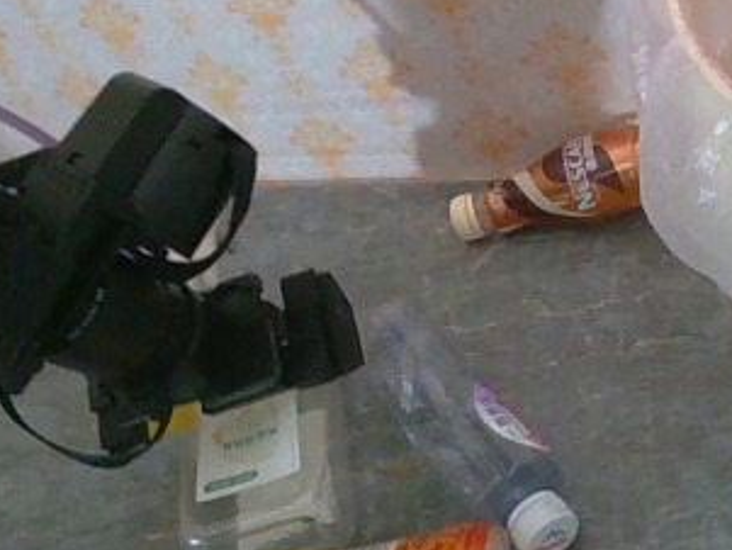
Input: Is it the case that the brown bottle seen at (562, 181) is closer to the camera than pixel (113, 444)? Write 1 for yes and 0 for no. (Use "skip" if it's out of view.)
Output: 0
